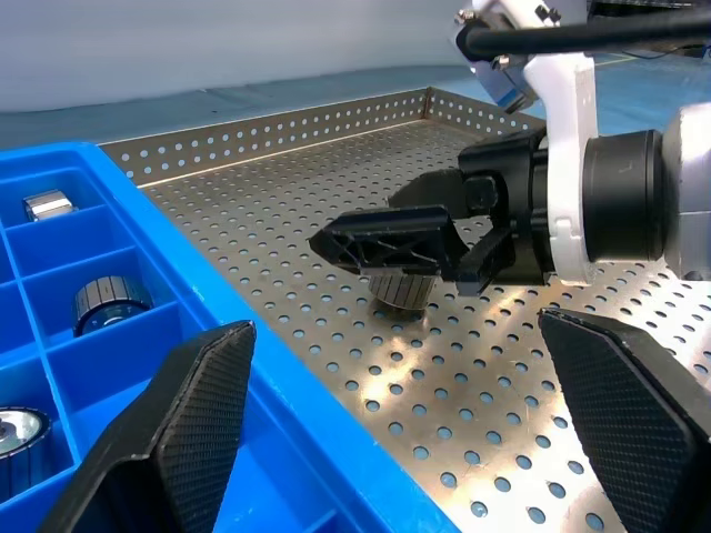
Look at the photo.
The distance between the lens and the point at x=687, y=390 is 66 millimetres.
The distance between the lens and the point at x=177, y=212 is 328 millimetres.
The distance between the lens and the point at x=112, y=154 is 356 millimetres.
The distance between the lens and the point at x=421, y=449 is 189 millimetres.
